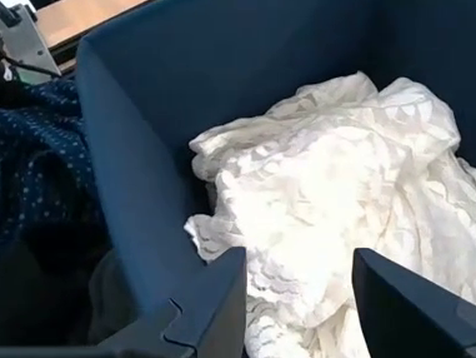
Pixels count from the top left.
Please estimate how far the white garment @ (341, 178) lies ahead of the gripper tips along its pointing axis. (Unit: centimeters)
20.8
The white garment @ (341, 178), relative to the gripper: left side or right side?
right
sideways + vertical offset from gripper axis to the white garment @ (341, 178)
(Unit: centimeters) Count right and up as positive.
5.3, -4.5
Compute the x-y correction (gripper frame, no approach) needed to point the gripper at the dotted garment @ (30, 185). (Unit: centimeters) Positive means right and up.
-24.1, -7.8
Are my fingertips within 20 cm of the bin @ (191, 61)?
No
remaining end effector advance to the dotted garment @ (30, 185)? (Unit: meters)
0.283
